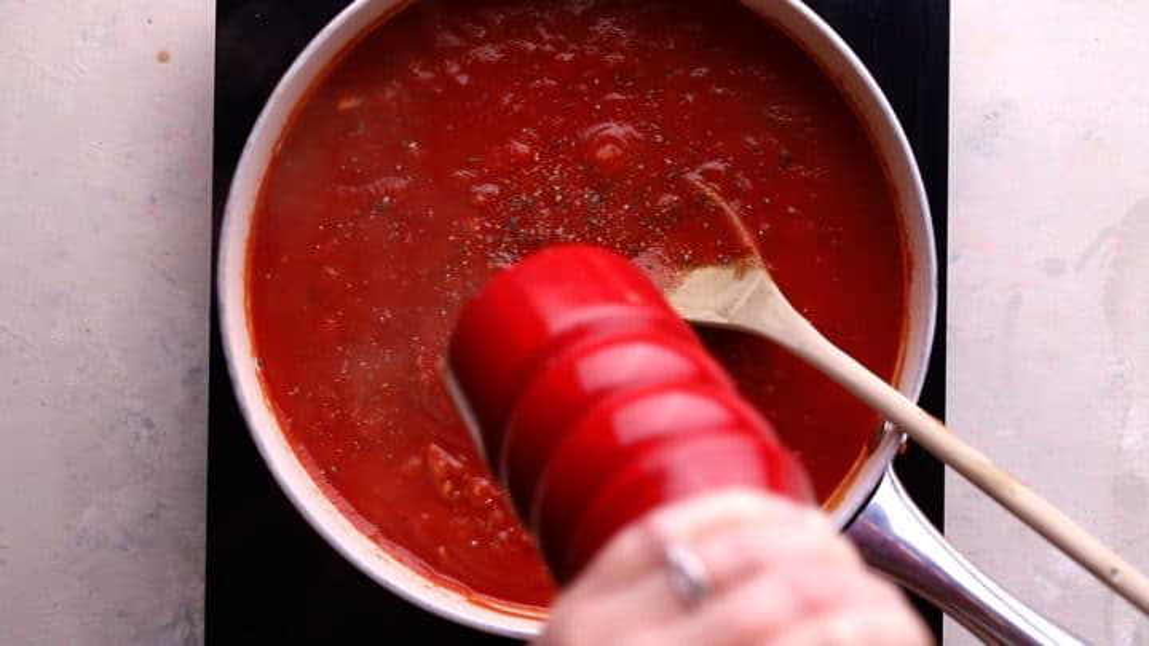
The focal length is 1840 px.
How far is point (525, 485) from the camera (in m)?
0.500
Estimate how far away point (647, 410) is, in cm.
47.5
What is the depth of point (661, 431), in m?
0.470
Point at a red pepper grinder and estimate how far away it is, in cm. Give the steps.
Location: (602, 402)
Endpoints: (468, 303), (809, 501)
Size in the image = √((809 − 468)² + (501 − 303)²) = 394 px
Physical size ≈ 10.5 cm
Distance = focal length × physical size / size in the image = 1840 × 10.5 / 394 = 49.0 cm
